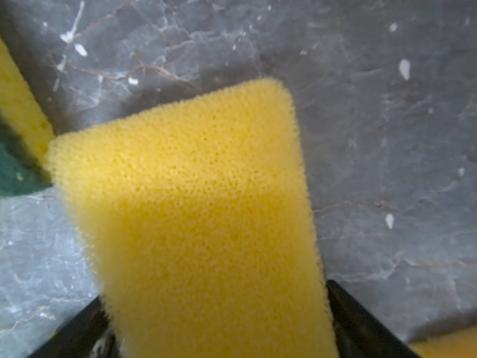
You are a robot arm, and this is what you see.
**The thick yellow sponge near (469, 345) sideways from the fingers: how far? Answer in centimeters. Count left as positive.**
-10.7

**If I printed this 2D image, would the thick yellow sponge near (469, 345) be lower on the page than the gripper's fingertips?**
yes

